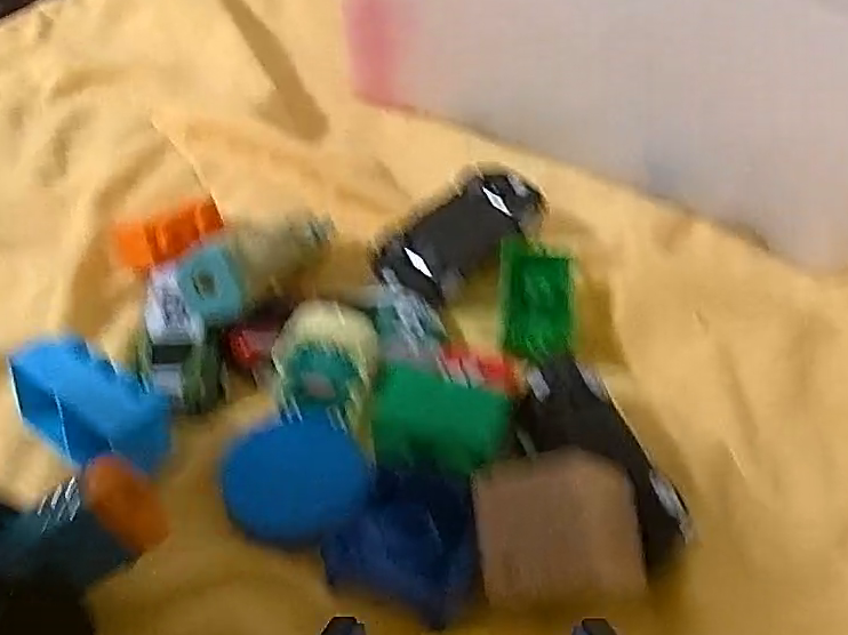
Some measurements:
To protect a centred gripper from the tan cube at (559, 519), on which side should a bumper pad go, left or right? Right.
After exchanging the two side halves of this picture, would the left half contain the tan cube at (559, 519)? Yes.
